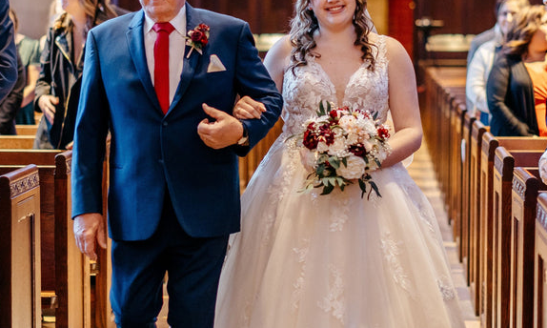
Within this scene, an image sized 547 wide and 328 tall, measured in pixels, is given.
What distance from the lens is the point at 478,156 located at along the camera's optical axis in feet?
19.1

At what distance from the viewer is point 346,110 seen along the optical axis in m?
3.63

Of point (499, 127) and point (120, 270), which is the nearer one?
point (120, 270)

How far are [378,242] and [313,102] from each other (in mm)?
601

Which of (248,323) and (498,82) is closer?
(248,323)

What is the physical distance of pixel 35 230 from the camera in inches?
156

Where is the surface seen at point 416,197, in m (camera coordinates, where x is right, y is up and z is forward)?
(0.56, -0.13, 3.90)

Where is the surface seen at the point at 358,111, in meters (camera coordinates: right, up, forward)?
(0.32, 0.20, 3.67)

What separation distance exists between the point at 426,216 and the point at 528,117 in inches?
117

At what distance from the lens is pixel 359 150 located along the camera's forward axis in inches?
138

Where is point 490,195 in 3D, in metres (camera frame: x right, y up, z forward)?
(1.11, -0.16, 5.09)

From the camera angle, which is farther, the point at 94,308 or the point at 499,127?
the point at 499,127

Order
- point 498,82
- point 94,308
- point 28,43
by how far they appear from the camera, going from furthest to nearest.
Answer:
point 28,43 > point 498,82 > point 94,308

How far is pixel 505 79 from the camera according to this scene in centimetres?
654

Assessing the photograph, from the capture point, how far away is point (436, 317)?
362cm

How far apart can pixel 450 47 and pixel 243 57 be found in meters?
14.5

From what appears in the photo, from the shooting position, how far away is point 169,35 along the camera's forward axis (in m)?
3.32

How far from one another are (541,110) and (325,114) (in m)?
3.36

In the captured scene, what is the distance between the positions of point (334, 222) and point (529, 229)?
710 millimetres

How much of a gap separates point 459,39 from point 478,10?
612 millimetres

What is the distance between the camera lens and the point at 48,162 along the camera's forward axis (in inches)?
202

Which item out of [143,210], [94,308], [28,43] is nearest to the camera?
[143,210]

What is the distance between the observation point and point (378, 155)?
11.6ft
